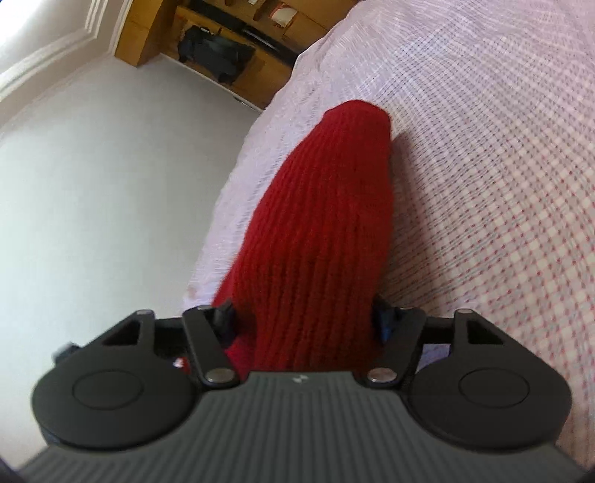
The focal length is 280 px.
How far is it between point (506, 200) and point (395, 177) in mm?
104

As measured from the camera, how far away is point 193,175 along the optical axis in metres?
2.43

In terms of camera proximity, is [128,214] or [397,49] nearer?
[397,49]

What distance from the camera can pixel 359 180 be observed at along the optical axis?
146 millimetres

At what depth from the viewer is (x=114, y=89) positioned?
2.20 metres

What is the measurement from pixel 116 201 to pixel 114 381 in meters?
2.35

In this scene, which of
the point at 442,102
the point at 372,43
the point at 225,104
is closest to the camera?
the point at 442,102

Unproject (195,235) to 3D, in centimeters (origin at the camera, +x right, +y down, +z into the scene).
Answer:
(-90.9, 1.0, 221.0)

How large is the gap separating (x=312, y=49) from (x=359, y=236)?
1.27 m

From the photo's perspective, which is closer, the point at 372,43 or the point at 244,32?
the point at 372,43

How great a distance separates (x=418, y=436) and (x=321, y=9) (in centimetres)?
277.8

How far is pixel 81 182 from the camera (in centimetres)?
170.3

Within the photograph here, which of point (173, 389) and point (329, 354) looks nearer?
point (173, 389)

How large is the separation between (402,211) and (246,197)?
1.755 feet

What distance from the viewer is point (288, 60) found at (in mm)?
2644

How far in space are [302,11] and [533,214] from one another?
108.65 inches

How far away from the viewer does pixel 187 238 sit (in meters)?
2.15

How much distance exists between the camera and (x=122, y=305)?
63.41 inches

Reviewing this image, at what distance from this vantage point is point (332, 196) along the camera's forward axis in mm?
135

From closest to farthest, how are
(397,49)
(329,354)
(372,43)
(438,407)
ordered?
1. (438,407)
2. (329,354)
3. (397,49)
4. (372,43)

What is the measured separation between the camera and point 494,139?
141 mm

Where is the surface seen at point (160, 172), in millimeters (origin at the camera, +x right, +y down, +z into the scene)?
(-1294, -556, 2226)

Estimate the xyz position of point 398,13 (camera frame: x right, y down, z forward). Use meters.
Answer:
(0.181, -0.426, 0.389)
